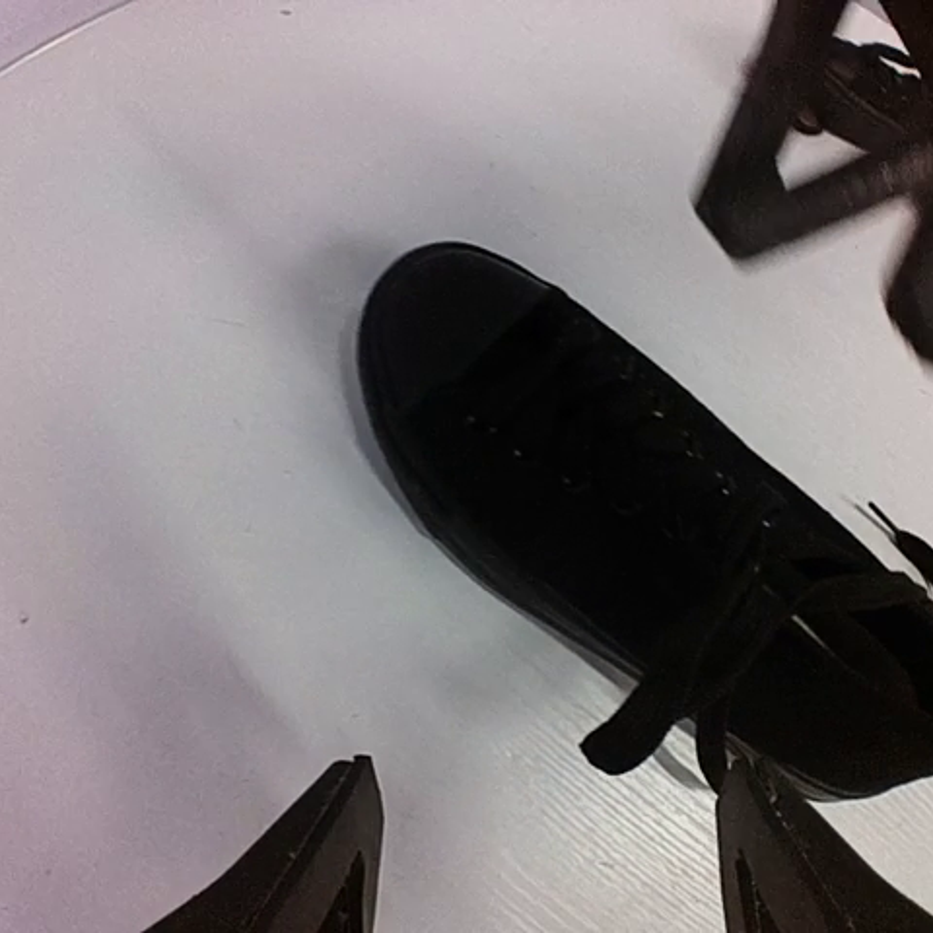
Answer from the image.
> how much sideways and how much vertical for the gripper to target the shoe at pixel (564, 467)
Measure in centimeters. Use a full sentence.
To aim the arm at the shoe at pixel (564, 467), jog it 0.1 centimeters to the right and 0.1 centimeters up.
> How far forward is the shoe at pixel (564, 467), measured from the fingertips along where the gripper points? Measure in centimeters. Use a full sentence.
The axial distance from the jaws to the shoe at pixel (564, 467) is 11.1 centimeters.
